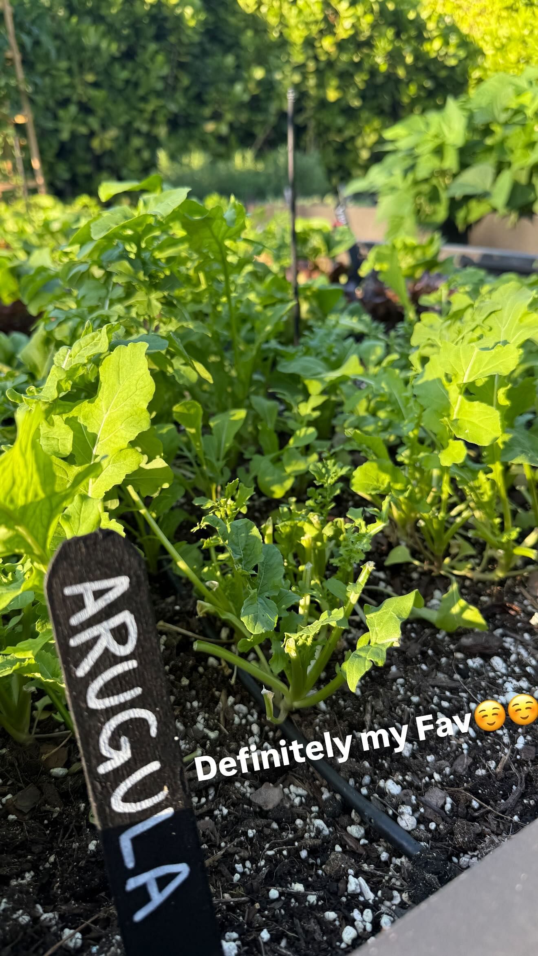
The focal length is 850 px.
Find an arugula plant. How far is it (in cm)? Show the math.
Location: (292, 591)
Edges: (226, 487), (355, 688)
Size in pixels = √((355 − 226)² + (688 − 487)²) = 239 px
Actual size ≈ 11.2 cm
Depth = focal length × actual size ÷ size in pixels = 850 × 11.2 ÷ 239 = 39.8 cm
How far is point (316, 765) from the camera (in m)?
0.392
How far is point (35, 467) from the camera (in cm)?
29.3
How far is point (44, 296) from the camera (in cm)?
54.5
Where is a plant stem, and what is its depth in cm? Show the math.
Location: (338, 630)
Edges: (306, 692), (372, 561)
Size in pixels = √((372 − 306)² + (692 − 561)²) = 147 px
Actual size ≈ 6.9 cm
Depth = focal length × actual size ÷ size in pixels = 850 × 6.9 ÷ 147 = 39.9 cm
